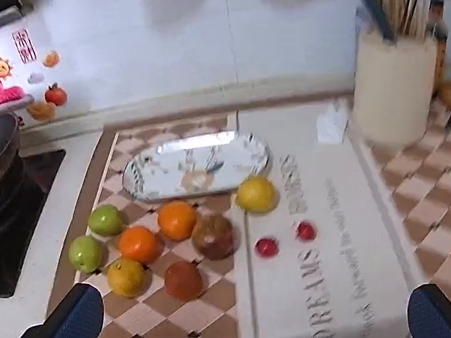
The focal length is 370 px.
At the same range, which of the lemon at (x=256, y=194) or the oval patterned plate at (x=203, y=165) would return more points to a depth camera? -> the oval patterned plate
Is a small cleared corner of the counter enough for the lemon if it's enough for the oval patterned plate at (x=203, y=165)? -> yes
